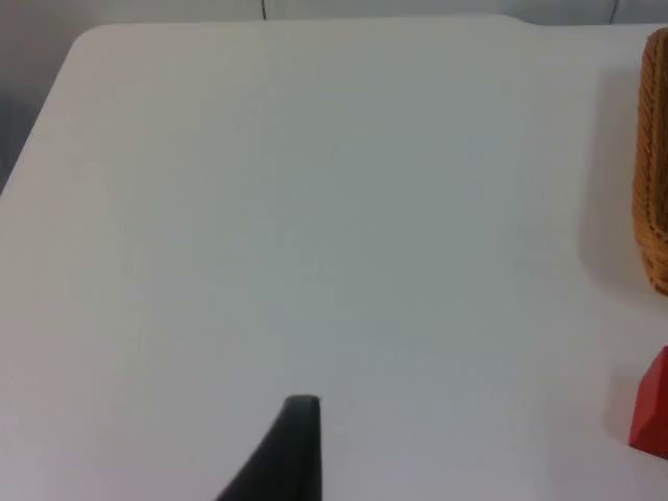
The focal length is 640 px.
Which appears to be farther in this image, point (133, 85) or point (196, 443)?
point (133, 85)

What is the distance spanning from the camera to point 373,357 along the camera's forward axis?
0.45 m

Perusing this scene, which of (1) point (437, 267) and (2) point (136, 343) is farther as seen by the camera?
(1) point (437, 267)

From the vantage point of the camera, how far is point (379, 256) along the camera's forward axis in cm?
50.8

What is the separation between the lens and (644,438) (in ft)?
1.28

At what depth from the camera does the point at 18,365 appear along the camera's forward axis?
453mm

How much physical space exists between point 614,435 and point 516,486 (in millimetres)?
75

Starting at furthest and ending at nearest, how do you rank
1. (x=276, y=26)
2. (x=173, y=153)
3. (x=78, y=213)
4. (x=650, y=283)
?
(x=276, y=26) → (x=173, y=153) → (x=78, y=213) → (x=650, y=283)

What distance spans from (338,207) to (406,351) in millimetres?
151

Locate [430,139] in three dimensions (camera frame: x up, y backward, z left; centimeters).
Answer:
(11.5, -59.6, -8.6)

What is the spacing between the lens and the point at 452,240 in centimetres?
51.7

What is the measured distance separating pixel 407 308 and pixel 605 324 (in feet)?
0.46

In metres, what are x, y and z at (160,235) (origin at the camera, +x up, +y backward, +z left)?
(0.022, -0.528, 0.146)

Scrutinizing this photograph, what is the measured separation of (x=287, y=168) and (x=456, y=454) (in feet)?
0.96

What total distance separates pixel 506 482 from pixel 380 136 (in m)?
0.33

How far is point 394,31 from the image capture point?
713 mm

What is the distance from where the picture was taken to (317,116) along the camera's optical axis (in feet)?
2.04

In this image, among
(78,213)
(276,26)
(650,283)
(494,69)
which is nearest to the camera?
(650,283)

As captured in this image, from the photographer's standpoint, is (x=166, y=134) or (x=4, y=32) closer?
(x=166, y=134)

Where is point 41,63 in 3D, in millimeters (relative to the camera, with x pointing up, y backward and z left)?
(240, -777, 357)

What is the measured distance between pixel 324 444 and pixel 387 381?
0.06 meters

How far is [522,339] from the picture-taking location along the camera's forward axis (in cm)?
45.6

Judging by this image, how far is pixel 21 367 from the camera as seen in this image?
452 millimetres
